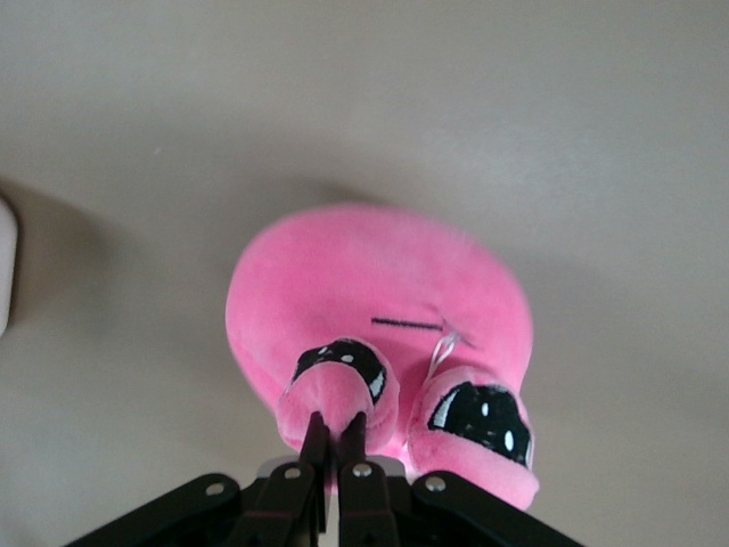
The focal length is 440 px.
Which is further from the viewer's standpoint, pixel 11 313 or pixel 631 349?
pixel 11 313

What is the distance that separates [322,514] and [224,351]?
40.0cm

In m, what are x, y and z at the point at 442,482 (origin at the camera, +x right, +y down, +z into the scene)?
(0.019, 0.051, 0.108)

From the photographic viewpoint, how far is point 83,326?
516 millimetres

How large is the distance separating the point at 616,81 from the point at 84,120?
51.5 cm

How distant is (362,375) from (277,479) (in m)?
0.059

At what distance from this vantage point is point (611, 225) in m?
0.412

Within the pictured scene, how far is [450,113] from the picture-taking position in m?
0.406

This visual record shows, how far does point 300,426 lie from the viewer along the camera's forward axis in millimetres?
153

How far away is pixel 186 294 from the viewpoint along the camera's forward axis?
0.488 metres

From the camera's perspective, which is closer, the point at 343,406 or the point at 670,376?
the point at 343,406

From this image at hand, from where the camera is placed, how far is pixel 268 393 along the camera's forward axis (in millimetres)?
219

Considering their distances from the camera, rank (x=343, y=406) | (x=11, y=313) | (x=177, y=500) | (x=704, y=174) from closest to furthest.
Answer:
(x=177, y=500) → (x=343, y=406) → (x=704, y=174) → (x=11, y=313)

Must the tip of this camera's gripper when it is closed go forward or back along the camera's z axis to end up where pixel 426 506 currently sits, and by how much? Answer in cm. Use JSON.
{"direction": "back", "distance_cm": 5.9}

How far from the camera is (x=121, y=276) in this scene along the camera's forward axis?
49.2 centimetres

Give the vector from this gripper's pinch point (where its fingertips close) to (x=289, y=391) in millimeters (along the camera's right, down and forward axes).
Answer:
(-18, -16, 1)

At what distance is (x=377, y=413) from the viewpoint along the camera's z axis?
0.163 m

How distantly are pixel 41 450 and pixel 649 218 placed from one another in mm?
762

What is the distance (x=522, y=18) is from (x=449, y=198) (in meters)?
0.166

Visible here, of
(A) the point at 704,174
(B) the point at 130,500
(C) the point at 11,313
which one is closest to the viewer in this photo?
(A) the point at 704,174

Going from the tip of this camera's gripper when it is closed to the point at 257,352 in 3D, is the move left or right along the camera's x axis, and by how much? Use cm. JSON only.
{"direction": "left", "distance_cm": 4.5}

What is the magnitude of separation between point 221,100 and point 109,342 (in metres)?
0.310

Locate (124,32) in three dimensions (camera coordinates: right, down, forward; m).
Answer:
(-0.236, -0.236, 0.424)

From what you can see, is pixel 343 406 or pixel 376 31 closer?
pixel 343 406

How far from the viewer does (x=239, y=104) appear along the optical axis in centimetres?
42.8

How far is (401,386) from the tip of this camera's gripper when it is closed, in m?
0.041

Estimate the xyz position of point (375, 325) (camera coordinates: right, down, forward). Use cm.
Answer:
(0.5, 3.0, 26.9)
